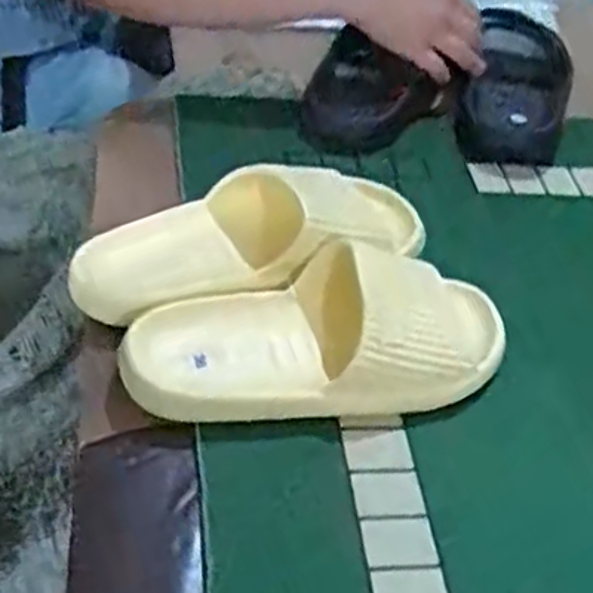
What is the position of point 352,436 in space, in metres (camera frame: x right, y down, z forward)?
(0.033, 0.082, 0.530)

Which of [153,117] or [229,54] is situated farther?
[229,54]

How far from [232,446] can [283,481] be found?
37 millimetres

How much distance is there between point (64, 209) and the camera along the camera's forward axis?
0.91 meters

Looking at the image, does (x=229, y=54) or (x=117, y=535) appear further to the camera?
(x=229, y=54)

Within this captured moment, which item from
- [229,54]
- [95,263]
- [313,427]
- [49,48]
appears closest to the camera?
[313,427]

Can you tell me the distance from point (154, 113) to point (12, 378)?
253mm

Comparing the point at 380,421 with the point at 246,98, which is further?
the point at 246,98

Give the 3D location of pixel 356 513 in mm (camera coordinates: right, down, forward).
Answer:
(33, 118, 490)

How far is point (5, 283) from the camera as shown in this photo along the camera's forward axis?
0.99m

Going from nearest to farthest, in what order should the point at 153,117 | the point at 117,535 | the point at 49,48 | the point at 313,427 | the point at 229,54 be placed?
the point at 117,535
the point at 313,427
the point at 153,117
the point at 229,54
the point at 49,48

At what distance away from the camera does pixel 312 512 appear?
487 mm

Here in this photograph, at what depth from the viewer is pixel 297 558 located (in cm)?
46.9

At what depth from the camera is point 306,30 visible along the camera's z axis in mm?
875

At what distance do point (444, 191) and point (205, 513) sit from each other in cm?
35.8

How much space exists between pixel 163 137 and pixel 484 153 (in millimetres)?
269

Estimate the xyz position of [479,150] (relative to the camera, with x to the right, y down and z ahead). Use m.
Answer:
(0.152, -0.121, 0.756)

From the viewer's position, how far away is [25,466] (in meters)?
0.79

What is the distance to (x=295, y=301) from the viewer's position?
0.57 m

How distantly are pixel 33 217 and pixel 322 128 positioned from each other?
0.32 metres

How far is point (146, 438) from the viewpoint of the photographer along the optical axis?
0.52m

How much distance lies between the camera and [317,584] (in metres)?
0.46

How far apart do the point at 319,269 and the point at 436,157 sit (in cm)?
21.3
